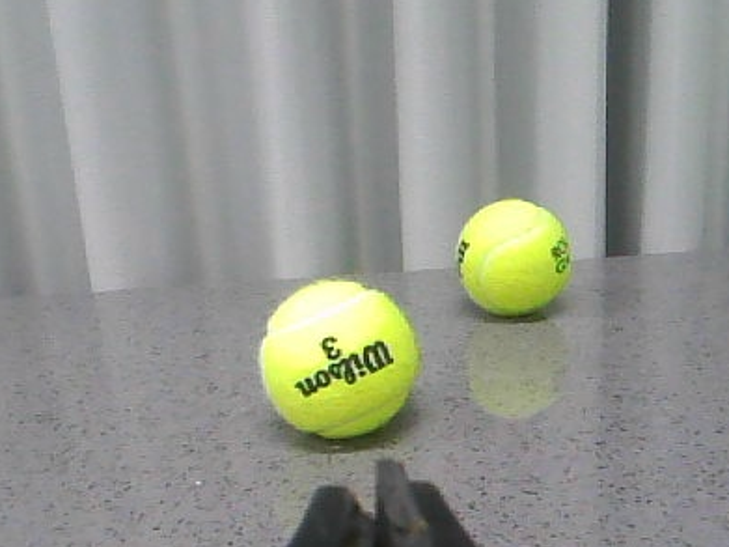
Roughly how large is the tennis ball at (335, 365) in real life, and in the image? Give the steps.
True size ≈ 6.4 cm
Opposite edges: (310, 432), (365, 289)
Size in the image = √((365 - 310)² + (432 - 289)²) = 153 px
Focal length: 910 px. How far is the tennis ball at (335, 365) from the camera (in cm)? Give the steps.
Distance = focal length · true size / size in the image = 910 · 6.4 / 153 = 38.1 cm
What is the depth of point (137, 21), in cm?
62.7
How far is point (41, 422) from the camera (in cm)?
43.9
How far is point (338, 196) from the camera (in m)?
0.670
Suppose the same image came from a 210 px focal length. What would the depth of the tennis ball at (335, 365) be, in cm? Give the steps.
Distance = focal length · true size / size in the image = 210 · 6.4 / 153 = 8.8 cm
